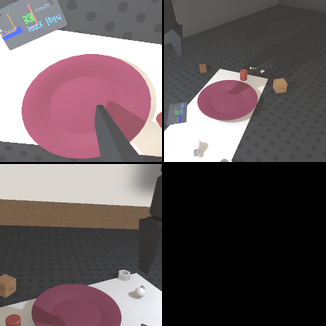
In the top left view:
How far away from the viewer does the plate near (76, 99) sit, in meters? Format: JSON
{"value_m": 0.342}
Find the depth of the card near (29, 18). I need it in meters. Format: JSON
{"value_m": 0.273}
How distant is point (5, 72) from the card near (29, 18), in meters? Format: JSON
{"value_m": 0.086}
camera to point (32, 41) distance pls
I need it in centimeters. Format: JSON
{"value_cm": 29.0}
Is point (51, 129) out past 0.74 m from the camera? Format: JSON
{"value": false}
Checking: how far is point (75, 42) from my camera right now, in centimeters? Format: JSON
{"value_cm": 30.0}
